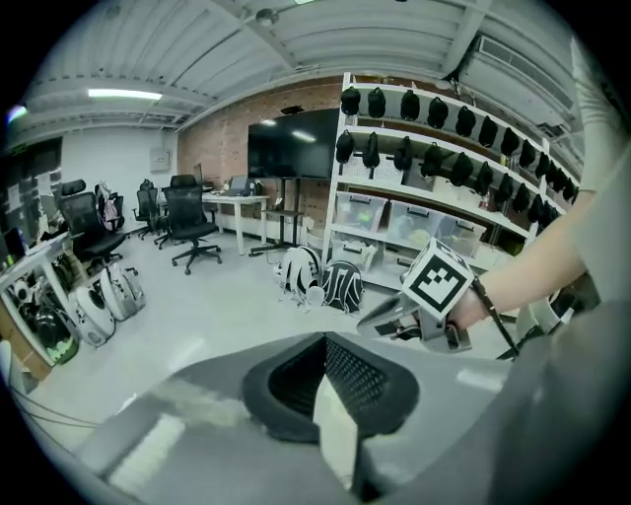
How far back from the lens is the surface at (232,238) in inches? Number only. 96.6
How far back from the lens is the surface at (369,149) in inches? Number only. 36.8
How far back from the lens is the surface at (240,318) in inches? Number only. 39.0
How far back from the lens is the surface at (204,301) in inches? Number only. 41.8
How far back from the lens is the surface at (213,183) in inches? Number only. 98.2
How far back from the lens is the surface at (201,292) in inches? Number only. 45.2
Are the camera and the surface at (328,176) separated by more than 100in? No.
